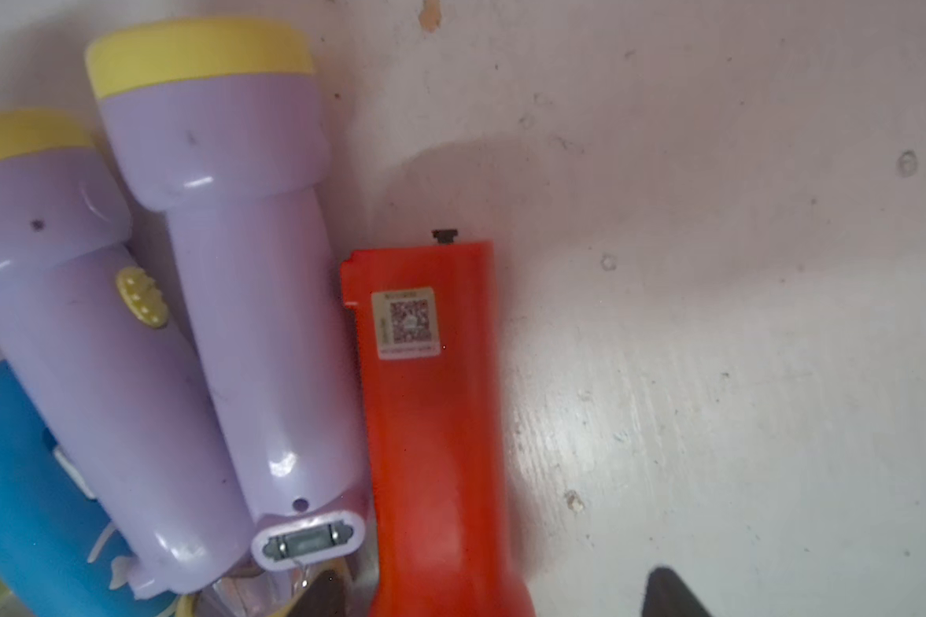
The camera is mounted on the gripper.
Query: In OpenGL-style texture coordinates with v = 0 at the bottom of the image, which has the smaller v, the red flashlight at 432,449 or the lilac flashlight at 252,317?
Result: the red flashlight
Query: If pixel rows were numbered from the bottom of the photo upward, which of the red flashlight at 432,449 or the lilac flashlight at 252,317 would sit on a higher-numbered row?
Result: the lilac flashlight
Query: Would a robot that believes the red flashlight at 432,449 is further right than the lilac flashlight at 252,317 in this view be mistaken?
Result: no
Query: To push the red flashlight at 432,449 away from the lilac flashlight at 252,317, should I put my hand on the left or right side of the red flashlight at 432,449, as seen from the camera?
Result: left
